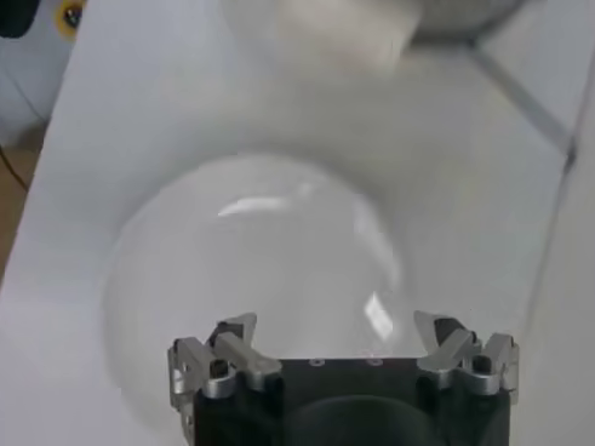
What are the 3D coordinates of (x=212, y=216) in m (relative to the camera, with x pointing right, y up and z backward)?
(-0.085, 0.007, -0.411)

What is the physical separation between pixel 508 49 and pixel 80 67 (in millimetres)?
488

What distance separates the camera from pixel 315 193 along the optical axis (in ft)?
1.404

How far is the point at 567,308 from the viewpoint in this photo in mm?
474

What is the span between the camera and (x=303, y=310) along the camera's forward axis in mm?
435

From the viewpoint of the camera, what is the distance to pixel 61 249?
387 mm

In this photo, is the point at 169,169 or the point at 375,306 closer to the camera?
the point at 169,169

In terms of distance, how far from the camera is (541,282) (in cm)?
50.8

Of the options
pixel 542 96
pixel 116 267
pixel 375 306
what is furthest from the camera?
pixel 542 96

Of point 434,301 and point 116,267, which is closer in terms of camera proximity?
point 116,267

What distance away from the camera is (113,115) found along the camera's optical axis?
39.6 centimetres

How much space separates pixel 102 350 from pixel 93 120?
0.727 ft

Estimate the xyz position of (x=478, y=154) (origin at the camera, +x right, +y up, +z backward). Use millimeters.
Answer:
(224, 85, -484)

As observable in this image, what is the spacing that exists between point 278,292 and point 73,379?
0.213 meters

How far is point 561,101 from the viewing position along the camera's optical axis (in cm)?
51.0

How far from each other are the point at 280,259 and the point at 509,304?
30.8 cm

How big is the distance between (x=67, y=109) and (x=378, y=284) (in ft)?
1.188

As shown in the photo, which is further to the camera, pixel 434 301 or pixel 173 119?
pixel 434 301

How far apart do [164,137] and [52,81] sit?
0.623 metres

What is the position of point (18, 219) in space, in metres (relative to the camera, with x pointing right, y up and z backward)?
(-0.733, 0.007, -1.083)

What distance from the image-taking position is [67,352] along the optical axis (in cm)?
38.8

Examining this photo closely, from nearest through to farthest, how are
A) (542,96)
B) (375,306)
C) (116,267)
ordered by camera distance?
(116,267) → (375,306) → (542,96)

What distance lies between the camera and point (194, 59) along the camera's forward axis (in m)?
0.412
